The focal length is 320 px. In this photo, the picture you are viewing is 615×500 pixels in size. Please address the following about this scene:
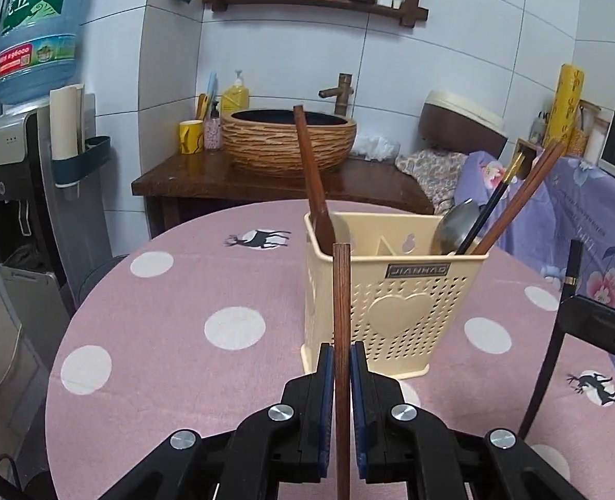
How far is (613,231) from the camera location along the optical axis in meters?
0.543

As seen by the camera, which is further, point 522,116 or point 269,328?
point 522,116

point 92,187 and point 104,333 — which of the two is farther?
point 92,187

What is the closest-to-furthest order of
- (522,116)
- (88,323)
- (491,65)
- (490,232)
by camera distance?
(490,232)
(88,323)
(491,65)
(522,116)

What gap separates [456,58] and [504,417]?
3.821 ft

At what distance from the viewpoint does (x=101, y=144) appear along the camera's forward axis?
65.7cm

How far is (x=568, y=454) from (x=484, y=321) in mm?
222

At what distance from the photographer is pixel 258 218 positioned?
592mm

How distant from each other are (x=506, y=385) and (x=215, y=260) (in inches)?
16.71

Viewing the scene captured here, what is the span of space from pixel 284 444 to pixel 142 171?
0.922 metres

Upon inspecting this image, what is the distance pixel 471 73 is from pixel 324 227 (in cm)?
113.9

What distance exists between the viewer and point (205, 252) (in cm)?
47.9

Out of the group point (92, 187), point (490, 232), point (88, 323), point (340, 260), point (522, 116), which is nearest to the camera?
point (340, 260)

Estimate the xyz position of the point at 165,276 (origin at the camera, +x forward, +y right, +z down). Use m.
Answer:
(0.419, -0.203, 0.035)

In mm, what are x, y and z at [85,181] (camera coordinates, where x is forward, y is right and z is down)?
(732, -643, -203)

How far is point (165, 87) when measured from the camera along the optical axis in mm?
816

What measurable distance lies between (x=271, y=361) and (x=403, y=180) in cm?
74.1

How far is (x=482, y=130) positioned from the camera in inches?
32.49

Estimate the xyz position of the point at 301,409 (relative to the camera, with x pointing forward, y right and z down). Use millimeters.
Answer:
(78, -2, 42)

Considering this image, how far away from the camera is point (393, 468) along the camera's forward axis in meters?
0.057

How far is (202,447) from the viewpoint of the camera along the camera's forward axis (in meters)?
0.062

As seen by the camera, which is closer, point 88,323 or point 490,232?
point 490,232

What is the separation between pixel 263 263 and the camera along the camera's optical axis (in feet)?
1.524
